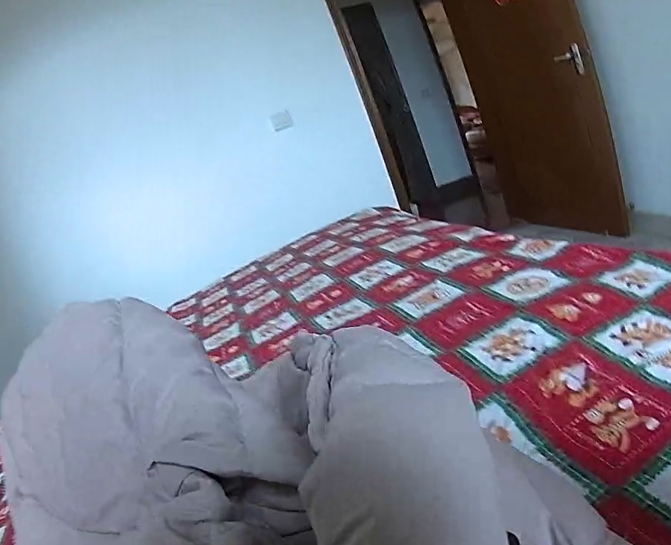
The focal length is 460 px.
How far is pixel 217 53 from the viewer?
200.3 centimetres

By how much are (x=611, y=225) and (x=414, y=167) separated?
222.8cm

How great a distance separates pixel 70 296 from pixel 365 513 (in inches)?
89.80

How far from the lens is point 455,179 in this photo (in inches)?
163.79

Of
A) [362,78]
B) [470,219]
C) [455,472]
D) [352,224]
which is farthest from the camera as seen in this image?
[470,219]

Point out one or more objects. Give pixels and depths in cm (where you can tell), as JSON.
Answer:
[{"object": "wooden door", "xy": [529, 64], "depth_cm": 202.9}, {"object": "beige quilted puffer coat", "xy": [232, 457]}]

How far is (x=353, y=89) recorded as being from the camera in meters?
2.228

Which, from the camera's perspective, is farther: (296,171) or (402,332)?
(296,171)

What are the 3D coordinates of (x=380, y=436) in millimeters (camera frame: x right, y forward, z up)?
(8, 78, -29)

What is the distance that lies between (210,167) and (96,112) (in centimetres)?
66.2

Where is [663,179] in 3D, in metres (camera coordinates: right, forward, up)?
(1.422, 1.636, 0.503)

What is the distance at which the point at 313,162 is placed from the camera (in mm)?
2237

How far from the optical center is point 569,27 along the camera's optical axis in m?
1.670

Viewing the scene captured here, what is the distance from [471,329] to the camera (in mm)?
457

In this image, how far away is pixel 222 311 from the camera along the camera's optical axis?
98.1 cm

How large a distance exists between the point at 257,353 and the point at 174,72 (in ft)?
6.058

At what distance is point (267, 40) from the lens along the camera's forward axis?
2060 millimetres

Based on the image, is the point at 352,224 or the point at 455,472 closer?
the point at 455,472
